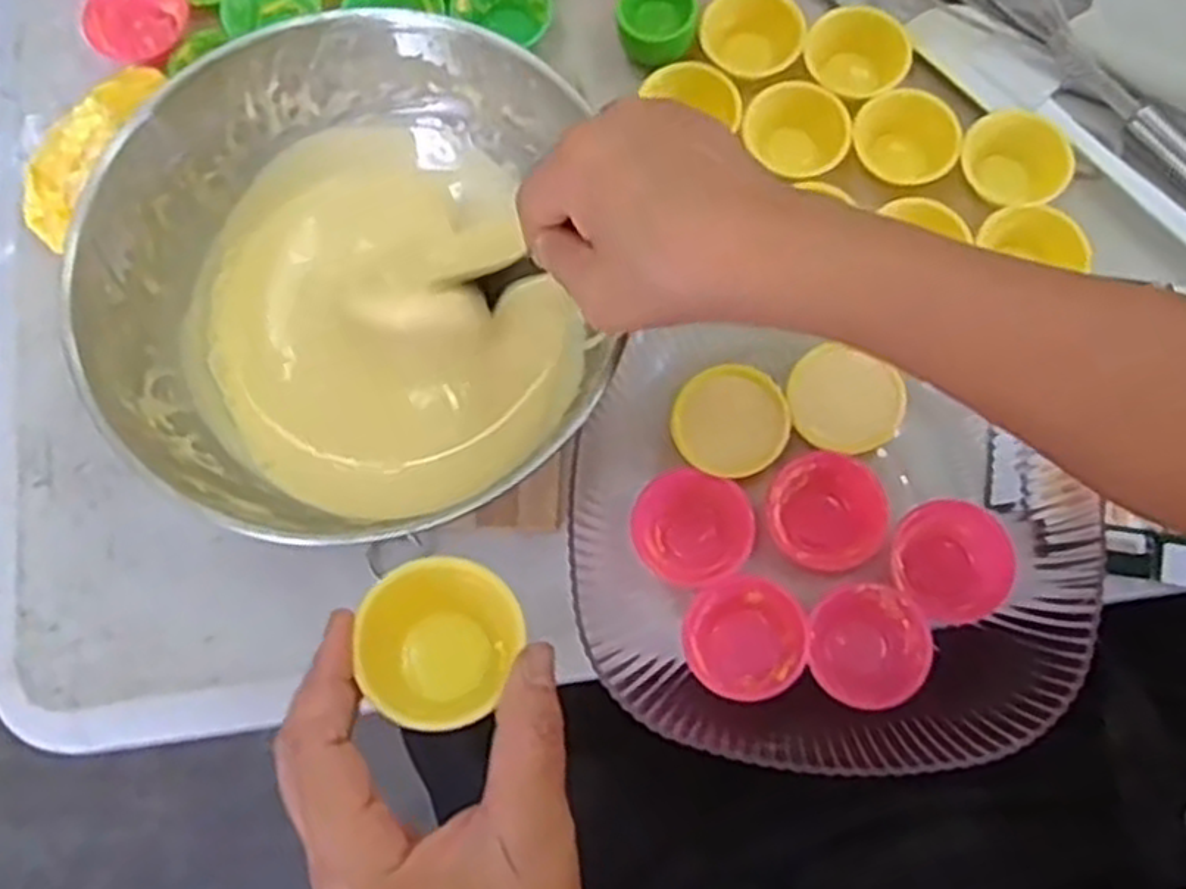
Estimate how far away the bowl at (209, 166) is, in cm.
48.5
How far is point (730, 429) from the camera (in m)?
0.488
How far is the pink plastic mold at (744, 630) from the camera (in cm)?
48.1
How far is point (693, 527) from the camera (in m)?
0.481
